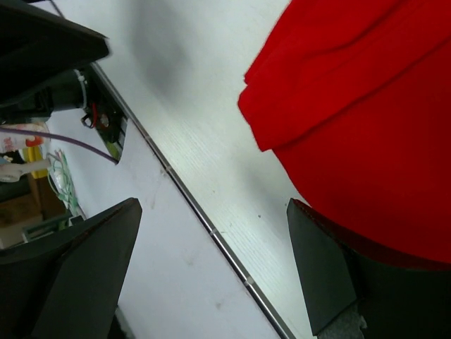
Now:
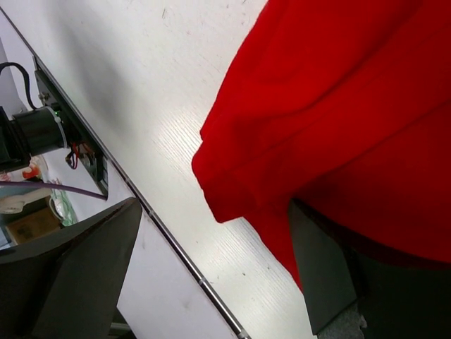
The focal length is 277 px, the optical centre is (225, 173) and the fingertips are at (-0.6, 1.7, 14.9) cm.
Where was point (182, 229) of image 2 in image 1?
[200, 180]
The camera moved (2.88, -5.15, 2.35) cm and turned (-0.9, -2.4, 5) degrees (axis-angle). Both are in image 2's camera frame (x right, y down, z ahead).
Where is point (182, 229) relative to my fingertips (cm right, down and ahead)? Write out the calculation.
Same point in image 1: (200, 180)
Lens distortion: small
Corrected for the turn = (200, 180) rotated by (0.9, 2.4, -5) degrees = (212, 177)
Parallax in y = 177 - 229 = -52 px
Pixels from centre = 177 - 173 = 4 px
Depth = (focal length × move down - pixels from centre × move ahead) / parallax = (277 × (-5.15) - 4 × 2.35) / (-52) = (-1426.55 - 9.4) / (-52) = -1435.95 / (-52) = 27.6 cm
Right of the camera = (x - centre x) × depth / focal length = (182 - 225) × 27.6 / 277 = -4.3 cm
Down from the camera = (y - centre y) × depth / focal length = (229 - 173) × 27.6 / 277 = 5.6 cm
From the fingertips = (right, down, depth) - fingertips = (-4.3, 5.6, 27.6) - (-0.6, 1.7, 14.9) = (-3.7, 3.9, 12.7) cm
Between the fingers? no
